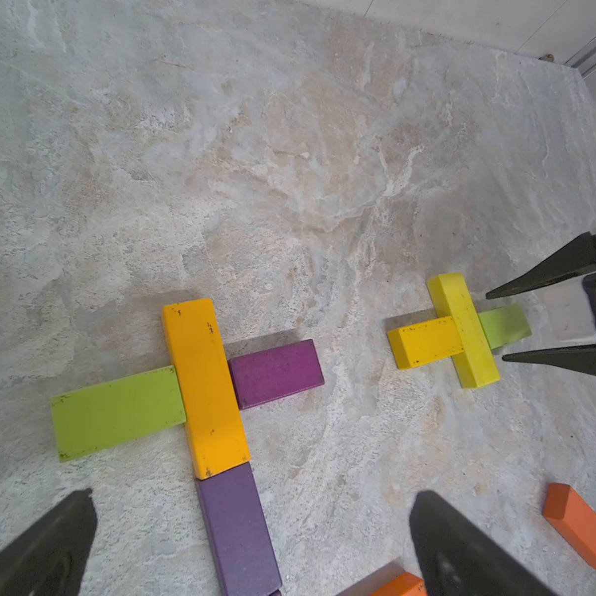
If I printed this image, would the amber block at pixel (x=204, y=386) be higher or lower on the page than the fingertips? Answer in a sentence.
In the image, the amber block at pixel (x=204, y=386) appears higher than the fingertips.
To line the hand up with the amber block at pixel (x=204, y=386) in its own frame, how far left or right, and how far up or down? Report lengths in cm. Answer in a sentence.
The in-plane displacement from the gripper axis to the amber block at pixel (x=204, y=386) amounts to 2.7cm to the left and 2.8cm down.
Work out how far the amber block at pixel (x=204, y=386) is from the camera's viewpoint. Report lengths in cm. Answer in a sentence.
Measured from the camera, the amber block at pixel (x=204, y=386) is 18.2cm away.
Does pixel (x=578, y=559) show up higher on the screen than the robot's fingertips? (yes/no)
No.
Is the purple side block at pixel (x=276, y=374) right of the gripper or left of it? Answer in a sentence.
To grasp the purple side block at pixel (x=276, y=374), the jaws have to slide right.
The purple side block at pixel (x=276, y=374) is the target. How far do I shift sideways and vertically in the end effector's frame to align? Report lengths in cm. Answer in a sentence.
To center the purple side block at pixel (x=276, y=374) on the tool axis, the gripper moves 1.3cm to the right and 3.3cm down.
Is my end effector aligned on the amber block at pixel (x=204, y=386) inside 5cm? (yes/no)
yes
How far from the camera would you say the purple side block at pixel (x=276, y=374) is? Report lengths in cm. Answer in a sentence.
The estimated depth of the purple side block at pixel (x=276, y=374) from the camera is 19.9cm.
